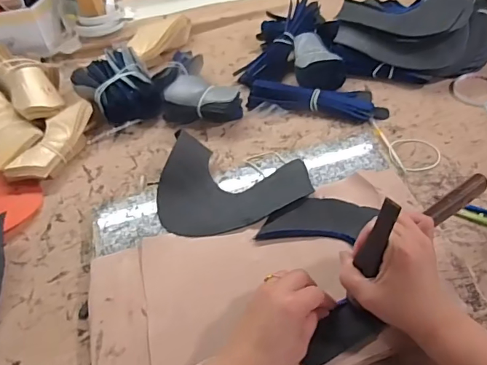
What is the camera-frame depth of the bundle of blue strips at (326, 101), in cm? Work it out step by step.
Edge pixels: (248, 95), (388, 110)
Real size parallel to the image plane ~ 22.9 cm
Apparent size = sqrt((388 - 248)**2 + (110 - 95)**2) = 141 px
Focal length ~ 440 px
Depth = focal length * real size / apparent size = 440 * 22.9 / 141 = 71.5 cm
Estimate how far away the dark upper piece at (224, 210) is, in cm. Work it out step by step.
Edge pixels: (157, 187), (314, 188)
Real size parallel to the image plane ~ 20.1 cm
Apparent size = sqrt((314 - 157)**2 + (188 - 187)**2) = 157 px
Depth = focal length * real size / apparent size = 440 * 20.1 / 157 = 56.3 cm
